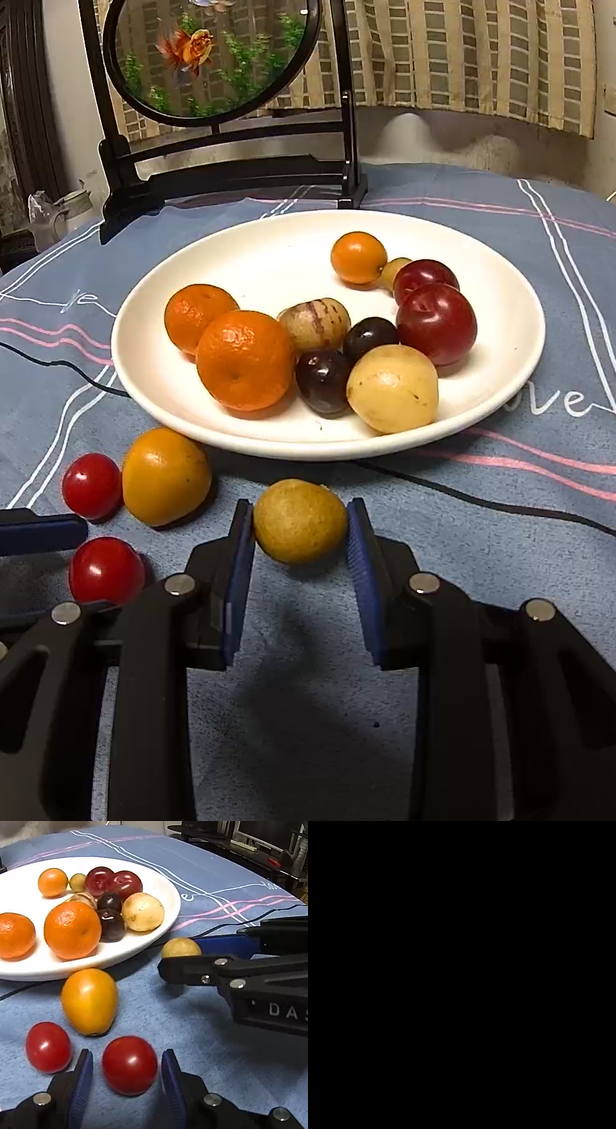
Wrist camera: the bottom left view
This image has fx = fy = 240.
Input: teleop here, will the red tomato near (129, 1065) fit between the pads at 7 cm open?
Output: Yes
